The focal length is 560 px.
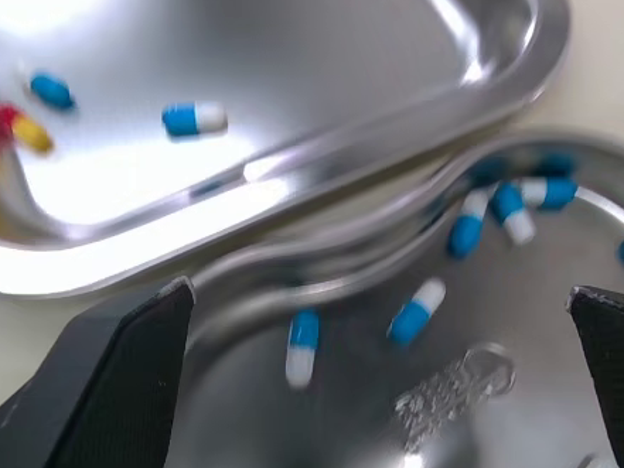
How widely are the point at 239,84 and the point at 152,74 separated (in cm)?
3.1

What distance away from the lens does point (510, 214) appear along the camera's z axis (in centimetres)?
16.6

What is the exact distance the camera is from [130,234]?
0.147 metres

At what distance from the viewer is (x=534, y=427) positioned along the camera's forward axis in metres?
0.151

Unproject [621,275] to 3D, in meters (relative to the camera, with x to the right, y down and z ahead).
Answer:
(0.097, 0.013, 0.167)

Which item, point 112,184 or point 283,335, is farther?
point 112,184

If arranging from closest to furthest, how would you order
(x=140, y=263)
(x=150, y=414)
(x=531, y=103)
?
(x=150, y=414) < (x=140, y=263) < (x=531, y=103)

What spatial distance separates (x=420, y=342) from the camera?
157 mm

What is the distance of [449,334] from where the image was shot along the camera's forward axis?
15.8 cm

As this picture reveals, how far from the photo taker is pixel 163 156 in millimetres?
185

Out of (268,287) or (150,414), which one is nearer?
(150,414)

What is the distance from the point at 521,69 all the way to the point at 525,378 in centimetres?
9.6

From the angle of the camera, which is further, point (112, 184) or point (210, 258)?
point (112, 184)

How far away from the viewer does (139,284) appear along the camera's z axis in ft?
0.491

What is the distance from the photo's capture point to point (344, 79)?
0.200m

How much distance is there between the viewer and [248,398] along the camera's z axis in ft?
0.481

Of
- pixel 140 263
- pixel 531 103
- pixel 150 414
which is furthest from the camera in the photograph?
pixel 531 103

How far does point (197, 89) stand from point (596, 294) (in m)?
0.150

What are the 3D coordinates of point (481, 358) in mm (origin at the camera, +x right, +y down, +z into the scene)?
(49, 36, 157)

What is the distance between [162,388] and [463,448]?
3.86 inches

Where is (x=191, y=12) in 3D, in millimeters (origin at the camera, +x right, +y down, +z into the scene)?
(-44, -82, 210)

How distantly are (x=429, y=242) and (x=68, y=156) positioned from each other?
118mm

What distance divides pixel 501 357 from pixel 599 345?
0.070 meters
